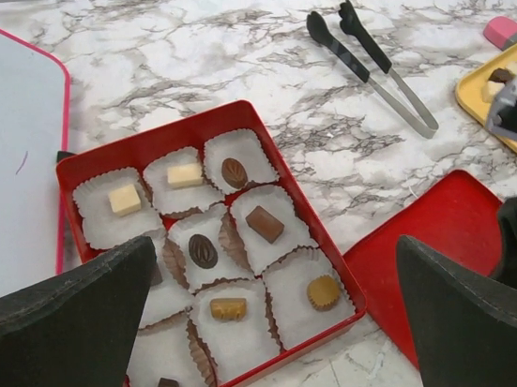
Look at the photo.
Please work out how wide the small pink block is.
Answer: Best guess: 4.8 cm.
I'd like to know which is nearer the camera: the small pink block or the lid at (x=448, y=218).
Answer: Pretty sure it's the lid.
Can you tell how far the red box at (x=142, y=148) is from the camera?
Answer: 41.5 cm.
